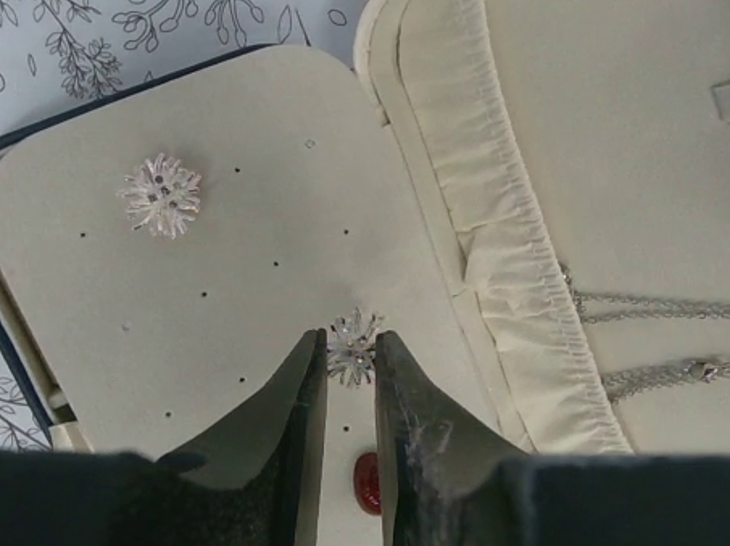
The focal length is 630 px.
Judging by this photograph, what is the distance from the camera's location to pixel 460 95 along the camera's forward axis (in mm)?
164

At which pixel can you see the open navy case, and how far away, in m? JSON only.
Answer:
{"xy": [237, 163], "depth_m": 0.162}

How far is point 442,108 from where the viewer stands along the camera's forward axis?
17.1 cm

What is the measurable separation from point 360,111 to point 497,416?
0.098 meters

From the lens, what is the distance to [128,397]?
161 mm

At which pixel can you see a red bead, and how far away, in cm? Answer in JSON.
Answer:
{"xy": [366, 477], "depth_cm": 17.6}

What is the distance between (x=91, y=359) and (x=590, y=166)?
0.433 ft

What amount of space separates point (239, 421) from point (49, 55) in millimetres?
140

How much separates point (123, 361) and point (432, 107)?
106 millimetres

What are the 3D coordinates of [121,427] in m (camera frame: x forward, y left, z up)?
(0.161, 0.063, -0.040)

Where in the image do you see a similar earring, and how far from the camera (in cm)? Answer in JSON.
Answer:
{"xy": [161, 195], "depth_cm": 15.2}

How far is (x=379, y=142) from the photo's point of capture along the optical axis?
171 millimetres

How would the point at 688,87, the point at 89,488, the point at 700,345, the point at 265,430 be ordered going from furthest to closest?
the point at 700,345 > the point at 688,87 > the point at 265,430 > the point at 89,488

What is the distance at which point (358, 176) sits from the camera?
0.559ft

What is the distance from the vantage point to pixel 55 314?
154mm

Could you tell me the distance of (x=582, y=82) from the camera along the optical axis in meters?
0.144

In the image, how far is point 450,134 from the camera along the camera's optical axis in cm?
17.2

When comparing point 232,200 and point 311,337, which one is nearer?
point 311,337

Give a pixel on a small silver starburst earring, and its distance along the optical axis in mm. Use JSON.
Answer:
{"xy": [353, 351], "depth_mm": 167}

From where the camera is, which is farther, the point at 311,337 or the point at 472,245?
the point at 472,245

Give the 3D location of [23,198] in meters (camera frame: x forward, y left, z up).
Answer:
(0.150, 0.082, 0.018)
